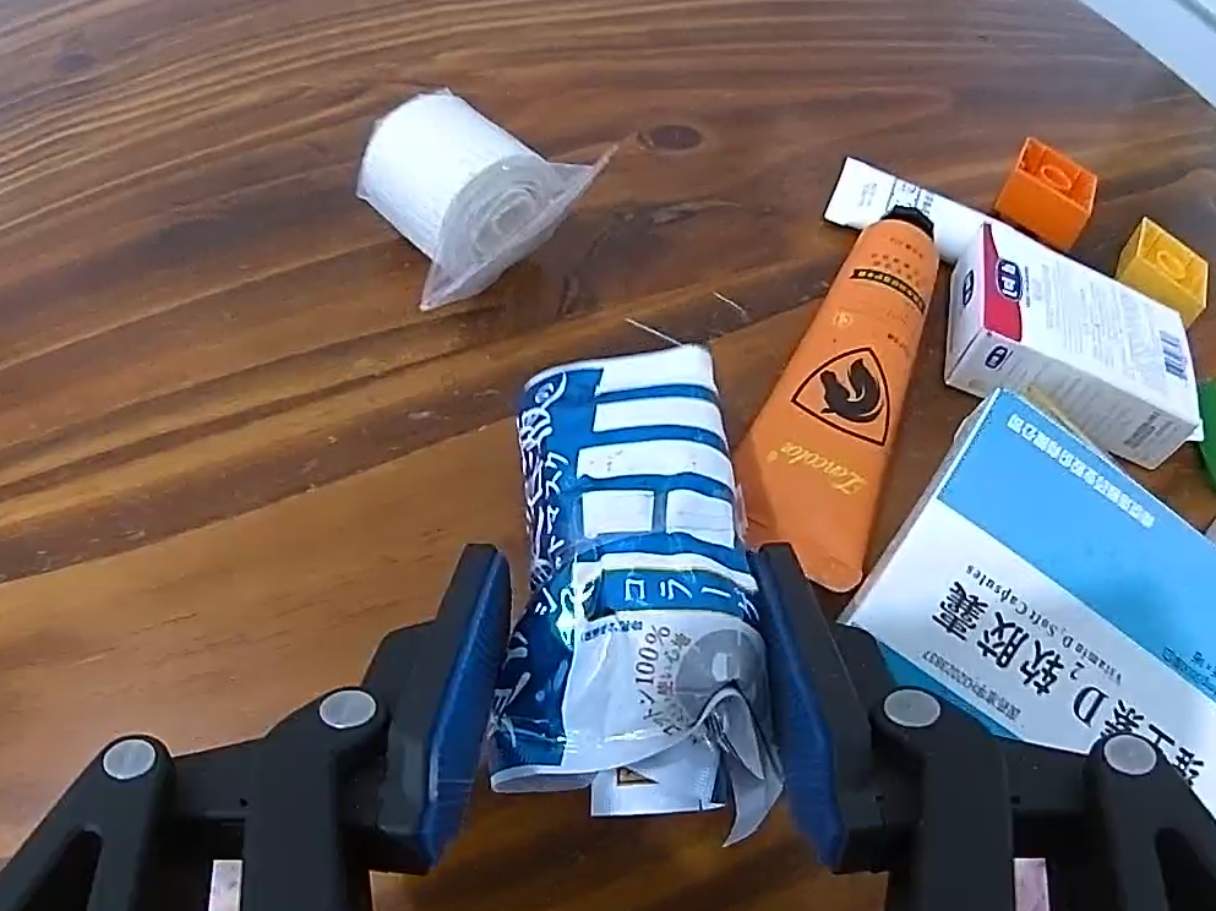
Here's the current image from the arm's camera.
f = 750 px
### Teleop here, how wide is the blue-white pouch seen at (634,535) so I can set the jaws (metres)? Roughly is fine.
0.04 m

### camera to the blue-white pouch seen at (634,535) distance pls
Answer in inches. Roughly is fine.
4 in

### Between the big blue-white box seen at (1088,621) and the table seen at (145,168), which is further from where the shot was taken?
the table

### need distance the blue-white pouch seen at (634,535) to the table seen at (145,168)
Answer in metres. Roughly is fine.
0.22 m

